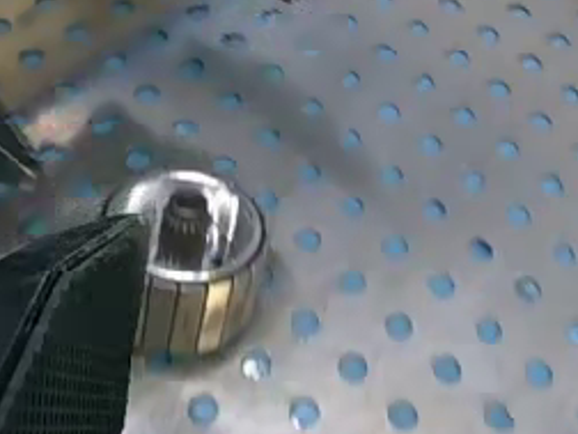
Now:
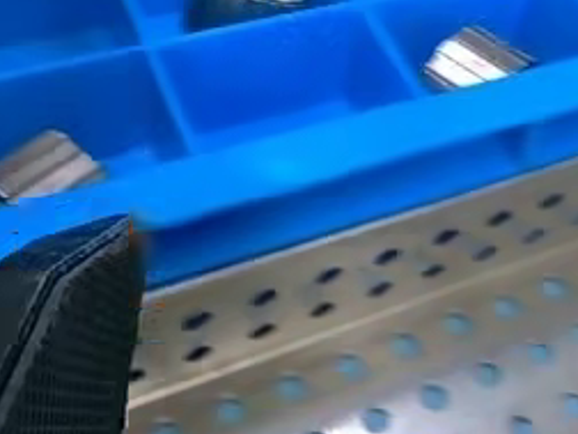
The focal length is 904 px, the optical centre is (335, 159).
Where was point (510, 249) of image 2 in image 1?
out of view
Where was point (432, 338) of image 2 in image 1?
out of view
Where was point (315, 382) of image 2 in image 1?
out of view
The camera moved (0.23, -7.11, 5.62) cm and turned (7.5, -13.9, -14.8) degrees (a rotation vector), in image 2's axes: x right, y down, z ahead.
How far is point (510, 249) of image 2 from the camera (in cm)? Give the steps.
Same point in image 1: out of view, so can't triangulate
Depth by eye ≈ 22.0 cm
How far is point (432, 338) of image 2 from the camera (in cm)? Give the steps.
Same point in image 1: out of view, so can't triangulate
Depth by eye ≈ 21.2 cm
